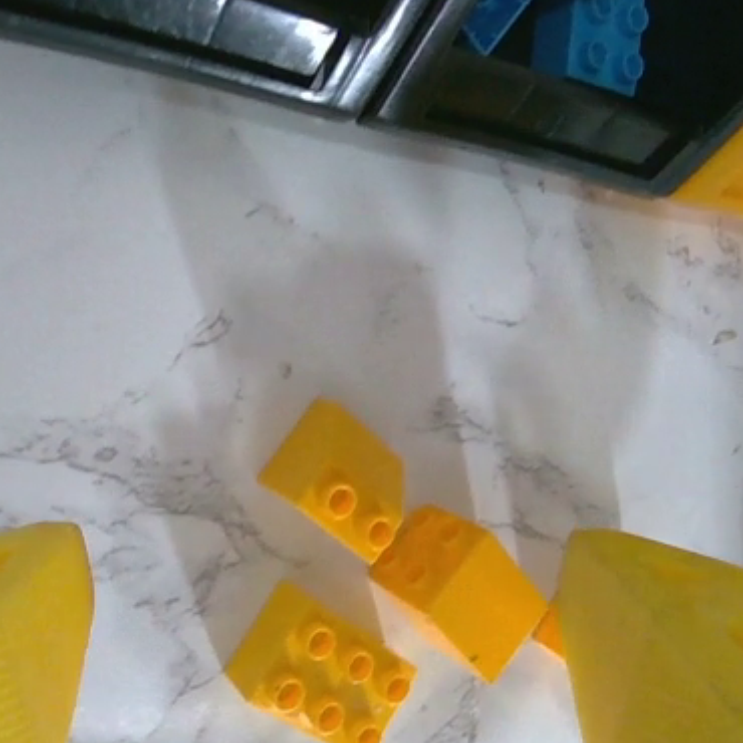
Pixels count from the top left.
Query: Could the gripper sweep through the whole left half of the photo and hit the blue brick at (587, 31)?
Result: No.
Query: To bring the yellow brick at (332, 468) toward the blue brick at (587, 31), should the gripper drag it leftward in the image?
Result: No.
